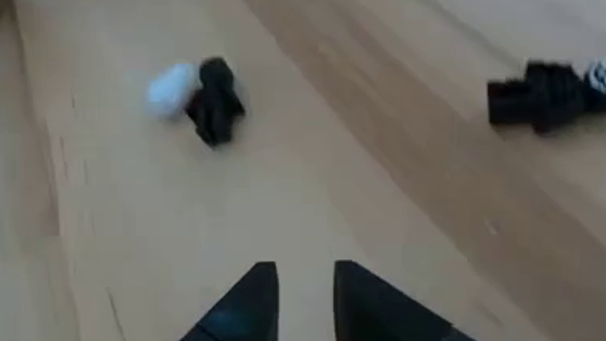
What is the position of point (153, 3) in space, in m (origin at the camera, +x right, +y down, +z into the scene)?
(-0.076, -0.085, 0.264)

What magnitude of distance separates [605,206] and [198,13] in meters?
0.18

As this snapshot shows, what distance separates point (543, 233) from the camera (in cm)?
13.5

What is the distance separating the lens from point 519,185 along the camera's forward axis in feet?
0.47

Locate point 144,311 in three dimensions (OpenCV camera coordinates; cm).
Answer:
(-5.0, 4.5, 16.0)

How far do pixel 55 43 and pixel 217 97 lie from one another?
146 mm

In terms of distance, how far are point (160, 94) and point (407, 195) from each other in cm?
10.5

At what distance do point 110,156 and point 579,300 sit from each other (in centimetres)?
16.9

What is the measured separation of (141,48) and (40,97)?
0.196 ft

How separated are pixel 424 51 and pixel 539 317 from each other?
9.5cm

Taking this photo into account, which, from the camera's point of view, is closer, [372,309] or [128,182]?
[372,309]

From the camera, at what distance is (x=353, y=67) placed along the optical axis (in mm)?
190

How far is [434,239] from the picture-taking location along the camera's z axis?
0.14 metres

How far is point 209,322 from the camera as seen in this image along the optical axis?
7.4 centimetres

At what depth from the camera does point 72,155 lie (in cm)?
21.8

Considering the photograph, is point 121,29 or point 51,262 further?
point 121,29

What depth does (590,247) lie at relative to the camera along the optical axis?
0.13 m

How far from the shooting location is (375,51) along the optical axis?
0.624 feet

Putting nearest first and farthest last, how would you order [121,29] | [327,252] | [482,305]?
[482,305] → [327,252] → [121,29]

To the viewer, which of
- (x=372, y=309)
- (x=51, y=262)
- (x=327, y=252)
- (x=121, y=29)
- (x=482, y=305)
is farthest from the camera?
(x=121, y=29)

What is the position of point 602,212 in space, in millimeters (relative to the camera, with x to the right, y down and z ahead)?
(72, 10, 133)

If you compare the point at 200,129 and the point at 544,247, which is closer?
the point at 544,247

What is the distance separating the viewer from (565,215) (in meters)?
0.14
